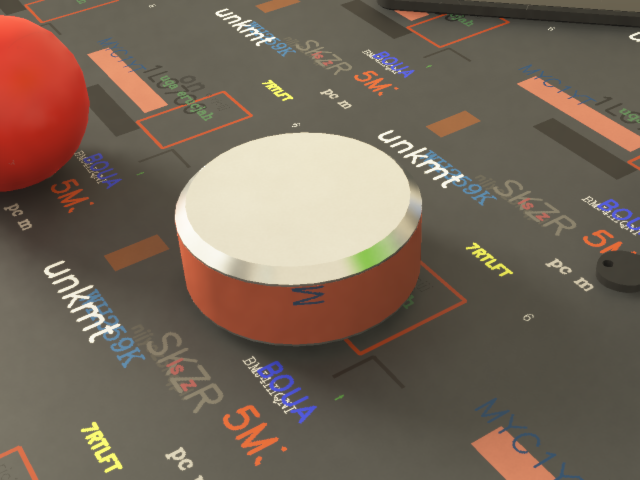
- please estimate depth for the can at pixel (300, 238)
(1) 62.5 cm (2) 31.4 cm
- (2)
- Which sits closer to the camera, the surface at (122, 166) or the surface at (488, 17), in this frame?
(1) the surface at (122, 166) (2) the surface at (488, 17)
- (1)
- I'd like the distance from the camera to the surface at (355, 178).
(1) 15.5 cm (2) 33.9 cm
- (2)
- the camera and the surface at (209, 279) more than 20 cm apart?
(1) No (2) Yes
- (2)
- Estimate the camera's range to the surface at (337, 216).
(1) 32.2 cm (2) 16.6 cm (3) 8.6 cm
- (1)
